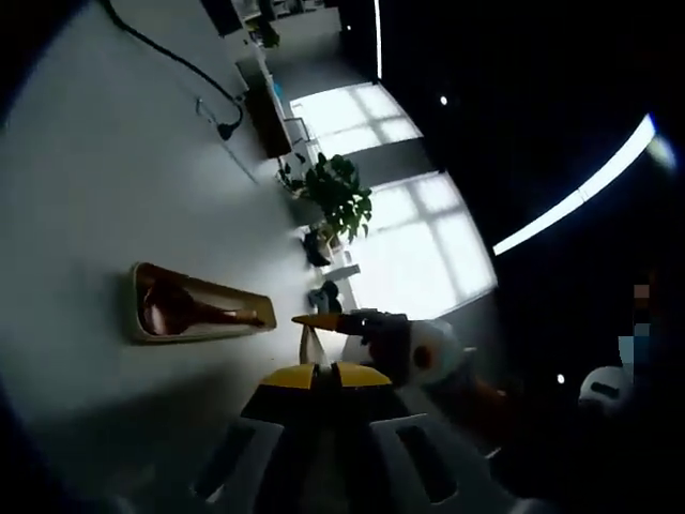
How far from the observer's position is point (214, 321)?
0.194 meters

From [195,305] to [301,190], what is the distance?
2.492ft

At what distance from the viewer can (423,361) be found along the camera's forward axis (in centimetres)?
19.9

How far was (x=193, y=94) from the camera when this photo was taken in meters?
0.255

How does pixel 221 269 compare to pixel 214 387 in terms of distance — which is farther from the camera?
pixel 221 269

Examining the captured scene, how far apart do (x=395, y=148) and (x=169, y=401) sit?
3.442m

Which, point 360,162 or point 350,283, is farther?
point 360,162

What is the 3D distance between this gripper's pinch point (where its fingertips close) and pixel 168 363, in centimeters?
12.6

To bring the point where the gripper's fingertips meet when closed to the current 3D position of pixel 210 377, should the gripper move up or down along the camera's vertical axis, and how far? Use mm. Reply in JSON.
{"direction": "down", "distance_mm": 59}

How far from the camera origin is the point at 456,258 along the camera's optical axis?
98.70 inches

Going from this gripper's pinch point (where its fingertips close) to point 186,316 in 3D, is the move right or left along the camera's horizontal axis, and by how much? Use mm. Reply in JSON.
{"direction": "left", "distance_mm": 112}

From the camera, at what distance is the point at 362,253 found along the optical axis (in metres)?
2.656

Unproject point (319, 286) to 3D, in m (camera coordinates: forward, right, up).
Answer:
(1.040, -0.063, -0.125)

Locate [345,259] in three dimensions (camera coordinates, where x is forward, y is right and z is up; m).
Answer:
(2.147, 0.113, -0.003)

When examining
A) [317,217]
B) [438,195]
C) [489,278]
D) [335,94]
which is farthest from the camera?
[335,94]

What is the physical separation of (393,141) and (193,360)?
3.672 metres

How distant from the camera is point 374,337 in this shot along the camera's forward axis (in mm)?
250

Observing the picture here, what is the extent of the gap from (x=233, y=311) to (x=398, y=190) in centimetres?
290.4

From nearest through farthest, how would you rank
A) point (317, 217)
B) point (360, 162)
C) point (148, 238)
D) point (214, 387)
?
point (148, 238)
point (214, 387)
point (317, 217)
point (360, 162)

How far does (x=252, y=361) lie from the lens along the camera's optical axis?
0.254m

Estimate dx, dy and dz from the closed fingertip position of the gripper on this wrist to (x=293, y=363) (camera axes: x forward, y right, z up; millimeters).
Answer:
(271, -72, -147)

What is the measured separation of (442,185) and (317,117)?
95.20 inches

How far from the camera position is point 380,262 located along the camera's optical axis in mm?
2604

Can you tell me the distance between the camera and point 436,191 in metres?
2.730

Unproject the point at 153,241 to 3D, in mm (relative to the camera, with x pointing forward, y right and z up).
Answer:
(151, -156, 16)

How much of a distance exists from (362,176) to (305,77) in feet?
10.590

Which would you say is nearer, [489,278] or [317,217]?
[317,217]
